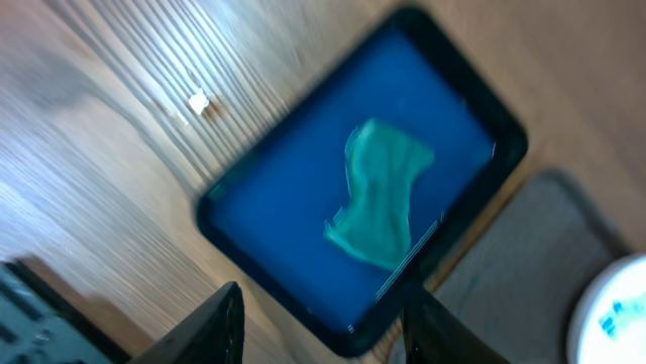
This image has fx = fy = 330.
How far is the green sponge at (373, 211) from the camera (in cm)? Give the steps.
Actual span ≈ 11.7 cm
Edges: (361, 259), (396, 129)
Apparent span = √((396 − 361)² + (259 − 129)²) = 135 px
Distance from the camera = focal length × actual span / apparent span = 330 × 11.7 / 135 = 28.6 cm
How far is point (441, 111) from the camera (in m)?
0.332
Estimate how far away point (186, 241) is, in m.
0.273
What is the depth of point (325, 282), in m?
0.298
